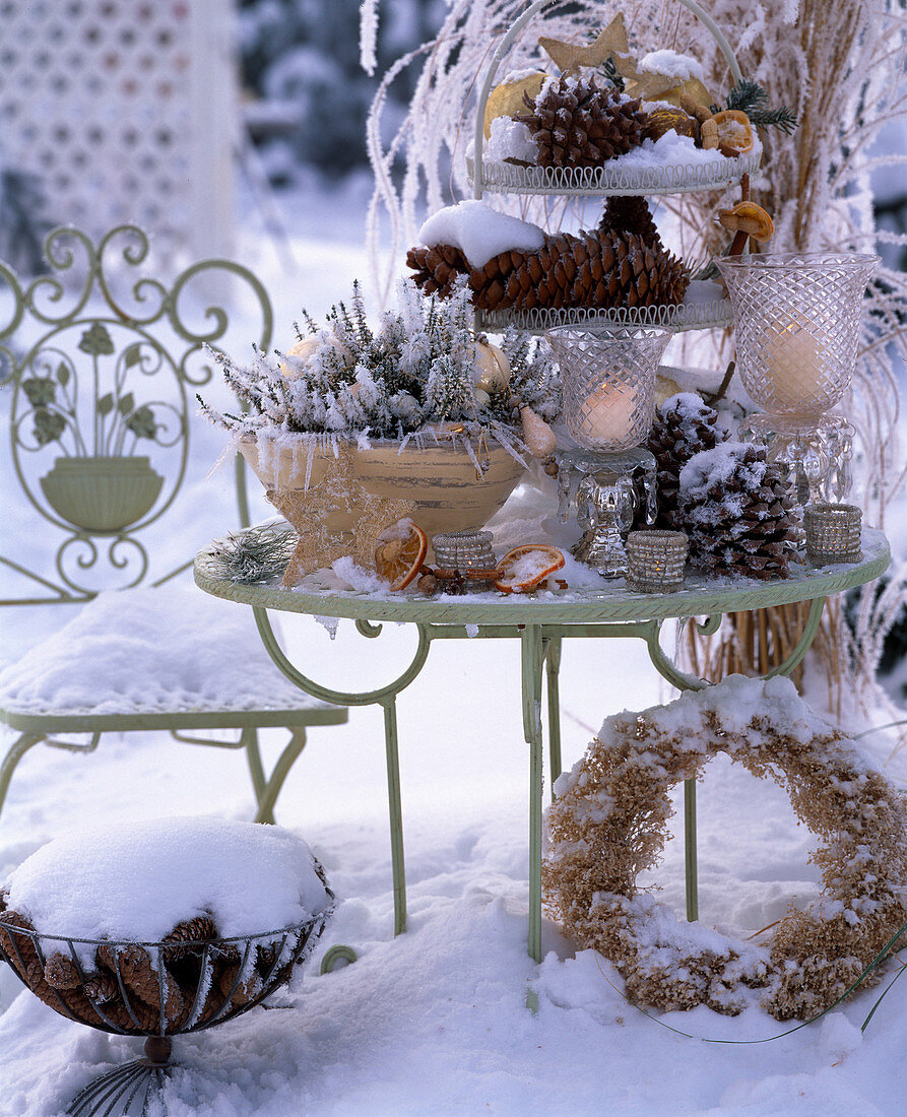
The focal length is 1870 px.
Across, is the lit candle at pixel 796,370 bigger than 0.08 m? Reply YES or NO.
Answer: NO.
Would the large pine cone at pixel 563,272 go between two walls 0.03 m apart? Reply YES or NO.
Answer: NO.
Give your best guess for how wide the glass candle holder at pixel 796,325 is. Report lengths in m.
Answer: Probably around 0.15 m.
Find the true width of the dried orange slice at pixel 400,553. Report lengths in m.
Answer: Probably around 0.06 m.
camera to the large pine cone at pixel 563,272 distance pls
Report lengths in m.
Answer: The large pine cone at pixel 563,272 sits about 1.72 m away.
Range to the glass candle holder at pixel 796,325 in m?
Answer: About 1.68 m from the camera.
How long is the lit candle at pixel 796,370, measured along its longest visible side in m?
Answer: Best guess, 0.08 m.
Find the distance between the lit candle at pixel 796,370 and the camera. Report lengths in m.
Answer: The lit candle at pixel 796,370 sits about 1.70 m away.
